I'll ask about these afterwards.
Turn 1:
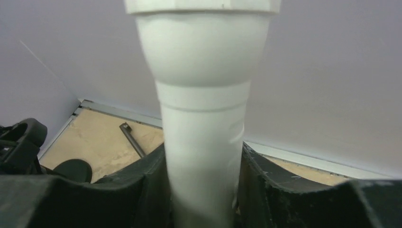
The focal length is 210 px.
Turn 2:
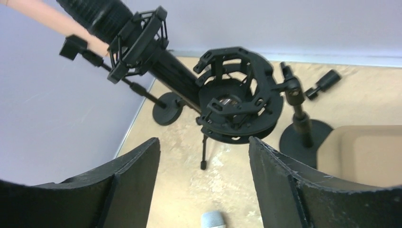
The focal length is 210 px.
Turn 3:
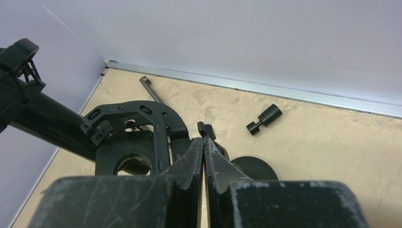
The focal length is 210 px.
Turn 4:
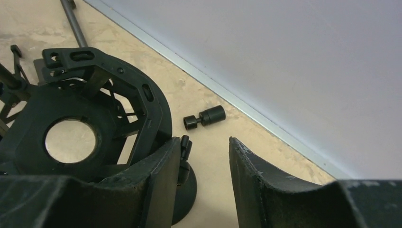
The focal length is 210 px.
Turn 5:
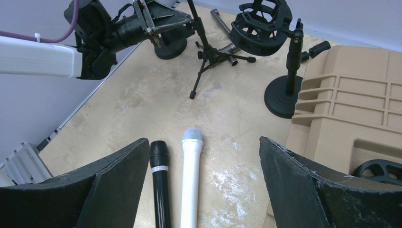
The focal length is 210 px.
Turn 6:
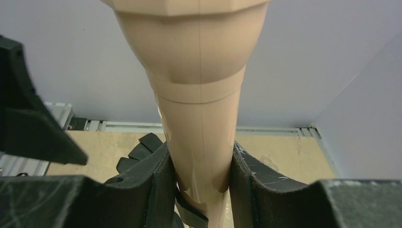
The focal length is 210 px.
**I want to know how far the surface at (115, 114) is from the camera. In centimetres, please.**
57.1 centimetres

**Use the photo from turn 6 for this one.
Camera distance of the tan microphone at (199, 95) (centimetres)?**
6.1 centimetres

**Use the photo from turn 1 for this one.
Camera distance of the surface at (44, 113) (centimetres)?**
57.3 centimetres

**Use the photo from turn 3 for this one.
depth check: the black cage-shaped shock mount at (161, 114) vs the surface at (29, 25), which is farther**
the surface at (29, 25)

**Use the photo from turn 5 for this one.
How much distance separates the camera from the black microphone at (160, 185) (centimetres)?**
43.3 centimetres

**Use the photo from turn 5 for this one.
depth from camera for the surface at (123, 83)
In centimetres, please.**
65.1 centimetres

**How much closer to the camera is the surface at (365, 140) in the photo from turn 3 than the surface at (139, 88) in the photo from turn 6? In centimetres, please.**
16.9 centimetres

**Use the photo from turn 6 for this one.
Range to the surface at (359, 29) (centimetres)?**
44.3 centimetres

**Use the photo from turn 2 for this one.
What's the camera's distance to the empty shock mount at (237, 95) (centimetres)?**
24.8 centimetres

